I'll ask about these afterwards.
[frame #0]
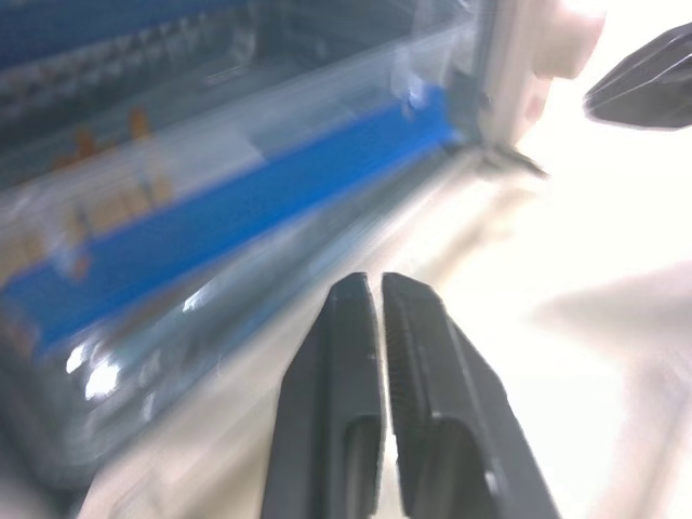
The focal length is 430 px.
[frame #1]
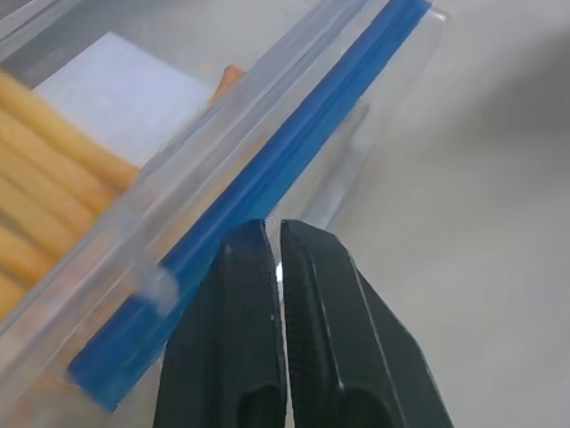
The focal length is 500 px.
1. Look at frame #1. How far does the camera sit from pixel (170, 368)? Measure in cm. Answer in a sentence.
The depth is 6.2 cm.
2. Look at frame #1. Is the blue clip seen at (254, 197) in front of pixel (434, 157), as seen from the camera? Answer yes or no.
yes
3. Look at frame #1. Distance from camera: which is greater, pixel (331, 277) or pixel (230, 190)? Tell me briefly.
Looks like pixel (230, 190).
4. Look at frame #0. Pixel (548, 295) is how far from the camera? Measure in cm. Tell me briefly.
About 19.4 cm from the camera.
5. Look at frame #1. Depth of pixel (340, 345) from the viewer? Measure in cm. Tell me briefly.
6.4 cm from the camera.
